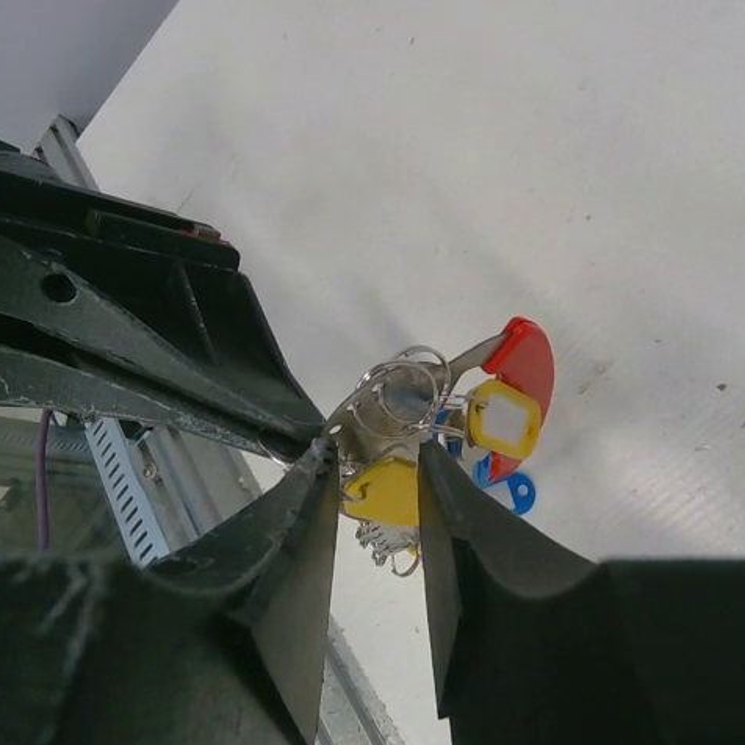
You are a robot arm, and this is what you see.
Straight-line range from the fingertips to the yellow tag near (x=504, y=415): 6.8 centimetres.
